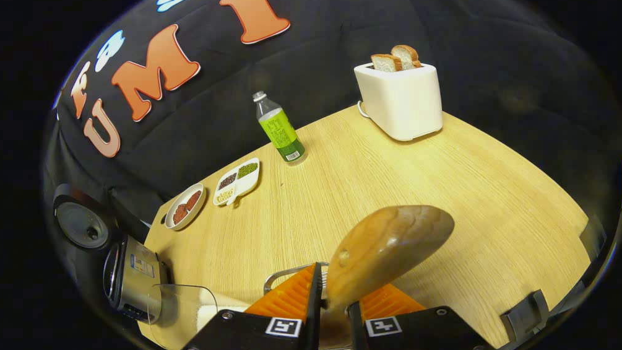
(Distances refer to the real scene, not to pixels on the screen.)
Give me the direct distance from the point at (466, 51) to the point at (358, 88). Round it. 44 cm.
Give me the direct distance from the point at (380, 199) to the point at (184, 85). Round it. 71 cm.
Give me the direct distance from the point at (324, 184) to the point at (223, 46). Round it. 59 cm.
